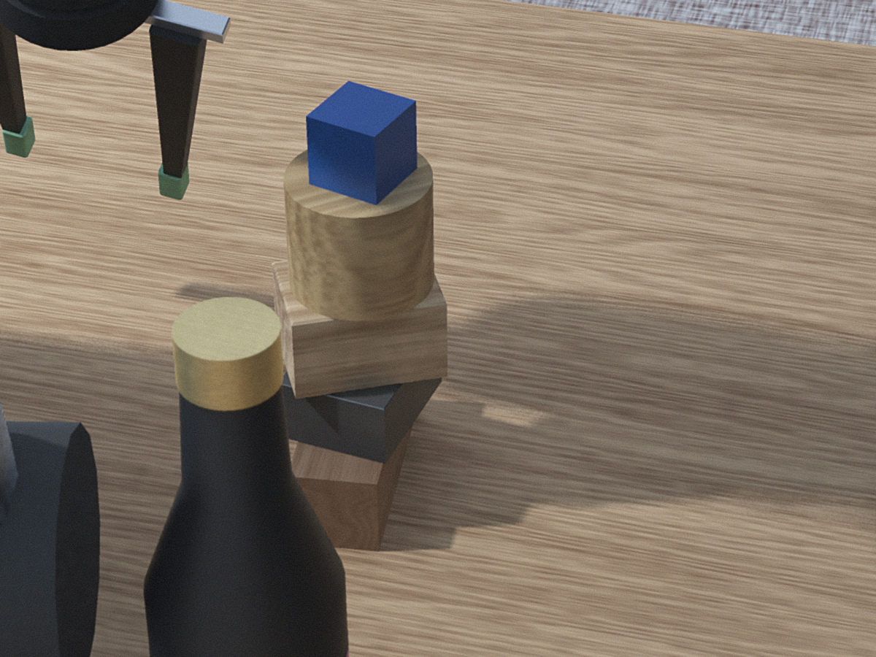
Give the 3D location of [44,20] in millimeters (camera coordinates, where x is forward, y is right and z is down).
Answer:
(910, -141, -111)

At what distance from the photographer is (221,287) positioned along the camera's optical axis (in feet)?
3.665

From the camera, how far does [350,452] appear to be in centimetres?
96.6

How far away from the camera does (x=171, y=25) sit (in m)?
0.939

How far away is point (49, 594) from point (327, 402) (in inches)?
10.10

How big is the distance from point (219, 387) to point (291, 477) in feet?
0.157

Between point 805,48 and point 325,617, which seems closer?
point 325,617

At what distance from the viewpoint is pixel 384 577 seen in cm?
96.0

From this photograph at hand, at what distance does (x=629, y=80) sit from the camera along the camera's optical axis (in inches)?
49.58

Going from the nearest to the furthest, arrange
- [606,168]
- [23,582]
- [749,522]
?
[23,582] → [749,522] → [606,168]

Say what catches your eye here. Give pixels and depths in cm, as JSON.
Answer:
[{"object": "cube", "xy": [362, 142], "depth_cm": 89.9}, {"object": "bottle", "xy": [239, 506], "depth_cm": 71.4}]

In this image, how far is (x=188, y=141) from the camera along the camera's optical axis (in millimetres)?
1011

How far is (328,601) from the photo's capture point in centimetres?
73.9

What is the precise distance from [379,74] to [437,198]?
11.8 centimetres

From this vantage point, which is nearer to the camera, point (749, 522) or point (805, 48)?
point (749, 522)

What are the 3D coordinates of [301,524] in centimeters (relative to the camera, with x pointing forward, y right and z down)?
(72.9, -3.9, 5.6)

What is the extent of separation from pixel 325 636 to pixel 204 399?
90 millimetres

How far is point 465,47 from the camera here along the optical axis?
1288 mm
